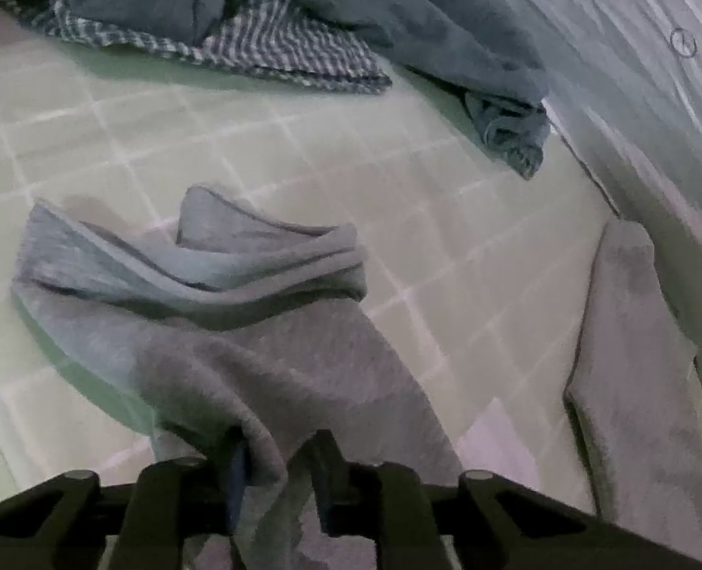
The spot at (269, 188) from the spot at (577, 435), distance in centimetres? around 23.4 cm
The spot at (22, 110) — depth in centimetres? around 18.4 cm
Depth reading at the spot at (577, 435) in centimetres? around 28.1 cm
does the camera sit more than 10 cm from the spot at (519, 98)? yes
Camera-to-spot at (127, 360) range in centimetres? around 14.4 cm
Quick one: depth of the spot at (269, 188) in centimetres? around 23.5 cm
